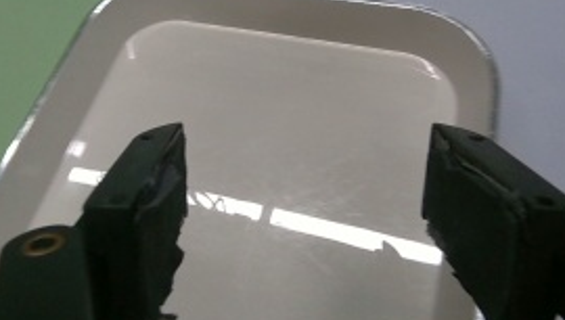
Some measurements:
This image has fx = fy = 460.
Camera distance of the point at (425,55) (inches)?
Answer:
6.7 inches
Is the distance from the camera to the point at (448,298) greater than the distance to the point at (44,160)?
Answer:
no
What's the range from the camera to the point at (151,84) (inches)?
Answer:
7.0 inches
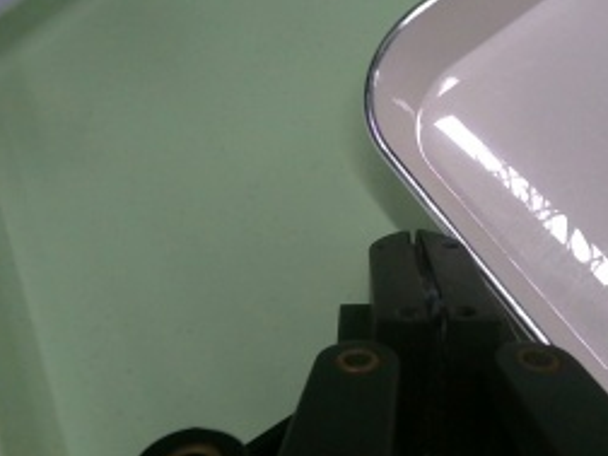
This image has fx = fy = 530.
Camera distance of the point at (592,22) (inches)?
Answer:
5.0 inches
Is the distance from the camera to the point at (440,18) greater than the distance to the point at (237,92)?
Answer:
no
What's the range from the camera to the point at (310,182) (inches)?
Answer:
5.6 inches
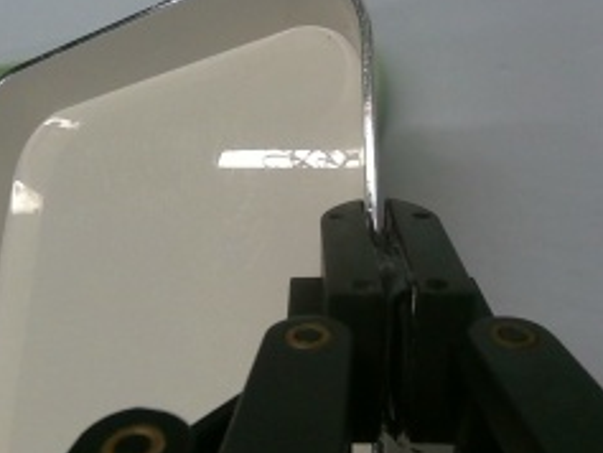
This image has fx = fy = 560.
Camera distance of the point at (487,380) (inches)?
Answer:
2.5 inches
Is the distance from the camera to the point at (273,227) greater than the distance to the point at (561,194)?
Answer:
yes
What's the range from the camera to the point at (220,8) (inches)?
Answer:
6.8 inches
